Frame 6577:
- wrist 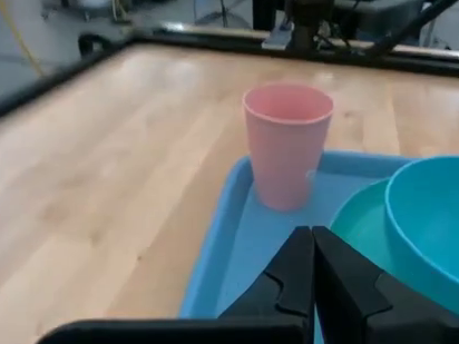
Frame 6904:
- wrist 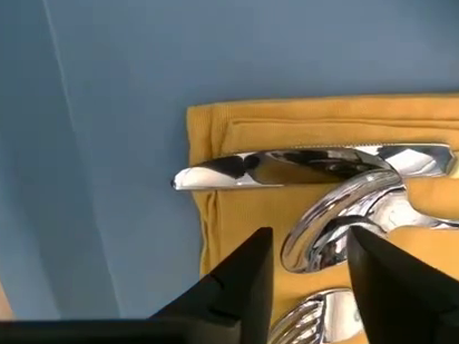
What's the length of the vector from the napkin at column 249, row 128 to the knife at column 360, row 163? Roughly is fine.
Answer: ~4 cm
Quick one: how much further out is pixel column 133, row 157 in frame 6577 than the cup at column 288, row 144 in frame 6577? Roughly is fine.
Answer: ~14 cm
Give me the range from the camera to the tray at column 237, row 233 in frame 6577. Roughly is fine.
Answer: ~32 cm
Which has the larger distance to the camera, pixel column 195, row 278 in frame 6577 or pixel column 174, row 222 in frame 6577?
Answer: pixel column 174, row 222 in frame 6577
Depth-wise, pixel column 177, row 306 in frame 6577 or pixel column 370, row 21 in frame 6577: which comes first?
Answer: pixel column 177, row 306 in frame 6577
